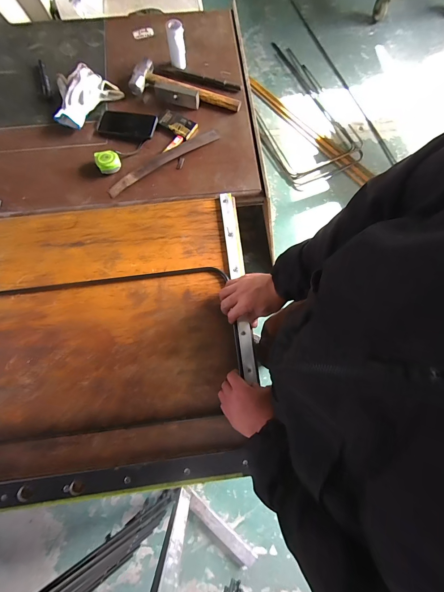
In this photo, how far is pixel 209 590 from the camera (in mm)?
1133

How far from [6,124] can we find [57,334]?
2.064 ft

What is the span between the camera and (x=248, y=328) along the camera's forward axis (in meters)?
0.63

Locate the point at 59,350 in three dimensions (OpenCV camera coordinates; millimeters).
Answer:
(-366, 122, 613)

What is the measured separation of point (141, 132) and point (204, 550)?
1.59 meters

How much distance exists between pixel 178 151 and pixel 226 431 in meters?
0.69

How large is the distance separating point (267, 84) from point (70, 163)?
63.94 inches

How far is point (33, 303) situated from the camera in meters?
0.64

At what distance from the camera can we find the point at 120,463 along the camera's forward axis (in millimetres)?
555

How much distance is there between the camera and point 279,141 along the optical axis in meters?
1.65

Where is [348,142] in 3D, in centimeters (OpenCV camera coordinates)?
(75.7, -91.9, 162.4)

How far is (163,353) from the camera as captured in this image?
0.62 meters

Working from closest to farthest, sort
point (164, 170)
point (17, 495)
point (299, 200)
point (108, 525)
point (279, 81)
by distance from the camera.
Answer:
1. point (17, 495)
2. point (164, 170)
3. point (108, 525)
4. point (299, 200)
5. point (279, 81)

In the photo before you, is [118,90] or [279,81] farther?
[279,81]

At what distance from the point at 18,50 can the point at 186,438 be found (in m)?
1.20

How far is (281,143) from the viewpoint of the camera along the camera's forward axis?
1.64m

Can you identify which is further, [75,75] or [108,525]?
[108,525]

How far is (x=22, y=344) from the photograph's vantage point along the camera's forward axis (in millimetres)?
613

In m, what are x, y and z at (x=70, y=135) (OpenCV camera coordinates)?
(-0.412, -0.436, 0.739)

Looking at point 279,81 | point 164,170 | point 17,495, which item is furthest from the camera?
point 279,81

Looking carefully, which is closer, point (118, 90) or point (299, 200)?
point (118, 90)

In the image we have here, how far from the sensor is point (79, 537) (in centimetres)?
118.9

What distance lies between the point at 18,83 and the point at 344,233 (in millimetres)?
1016
